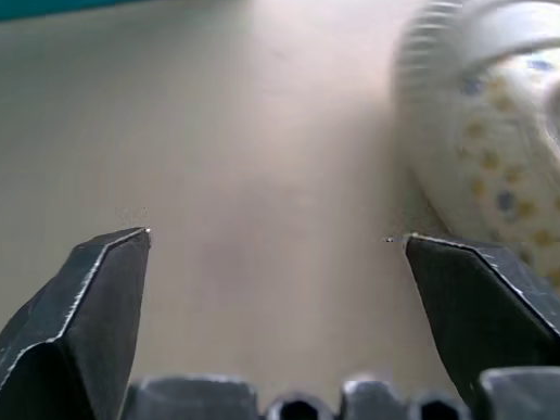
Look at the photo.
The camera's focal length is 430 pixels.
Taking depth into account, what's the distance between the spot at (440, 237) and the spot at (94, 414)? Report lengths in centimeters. approx. 7.4 cm
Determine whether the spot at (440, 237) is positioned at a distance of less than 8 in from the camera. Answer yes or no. yes
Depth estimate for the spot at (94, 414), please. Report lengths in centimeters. approx. 6.0 cm
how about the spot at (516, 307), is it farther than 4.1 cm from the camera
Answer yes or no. yes
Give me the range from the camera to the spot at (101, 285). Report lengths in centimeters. approx. 6.7 cm
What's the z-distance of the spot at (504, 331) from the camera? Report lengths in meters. approx. 0.069 m
